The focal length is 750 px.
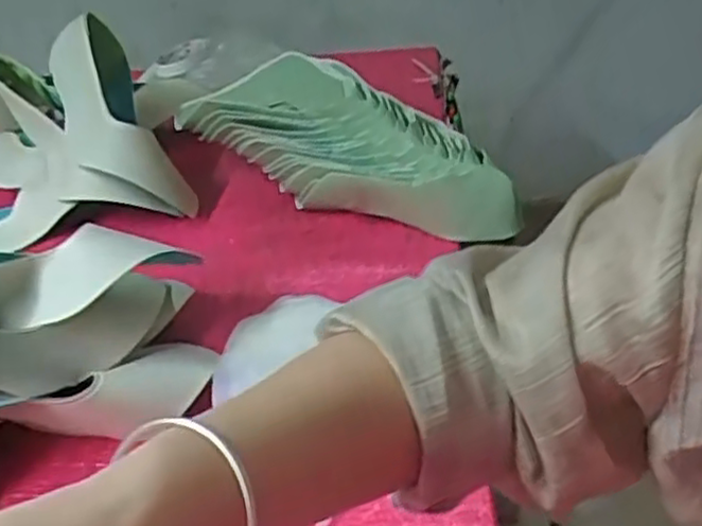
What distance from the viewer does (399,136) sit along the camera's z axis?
695 millimetres

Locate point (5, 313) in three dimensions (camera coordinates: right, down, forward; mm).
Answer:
(-253, 37, 549)

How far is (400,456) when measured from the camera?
28.8cm

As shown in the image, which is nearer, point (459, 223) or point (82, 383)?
point (82, 383)

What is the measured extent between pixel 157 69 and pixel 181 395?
2.180 ft

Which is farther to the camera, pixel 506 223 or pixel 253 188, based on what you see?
pixel 253 188

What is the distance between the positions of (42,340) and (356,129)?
343 mm

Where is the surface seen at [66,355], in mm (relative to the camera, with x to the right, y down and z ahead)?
(-205, 67, 539)

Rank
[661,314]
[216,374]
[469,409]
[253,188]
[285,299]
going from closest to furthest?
[661,314] < [469,409] < [216,374] < [285,299] < [253,188]

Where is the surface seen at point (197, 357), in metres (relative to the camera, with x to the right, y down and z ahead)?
(-0.118, 0.073, 0.576)

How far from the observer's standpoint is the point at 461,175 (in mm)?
656

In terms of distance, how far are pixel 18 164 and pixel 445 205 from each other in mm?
525

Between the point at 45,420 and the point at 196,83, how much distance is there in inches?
27.18

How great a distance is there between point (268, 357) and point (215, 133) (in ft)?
1.026

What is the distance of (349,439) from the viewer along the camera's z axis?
267 millimetres

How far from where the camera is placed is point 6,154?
91.5 cm

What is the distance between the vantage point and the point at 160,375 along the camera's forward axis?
0.533 meters

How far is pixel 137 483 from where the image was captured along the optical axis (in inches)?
8.07

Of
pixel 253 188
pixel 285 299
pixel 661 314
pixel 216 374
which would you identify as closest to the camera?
pixel 661 314

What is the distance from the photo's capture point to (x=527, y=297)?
0.997 ft

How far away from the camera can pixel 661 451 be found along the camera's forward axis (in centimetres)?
31.9

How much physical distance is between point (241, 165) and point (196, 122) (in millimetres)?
75

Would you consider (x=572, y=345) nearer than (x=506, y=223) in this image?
Yes
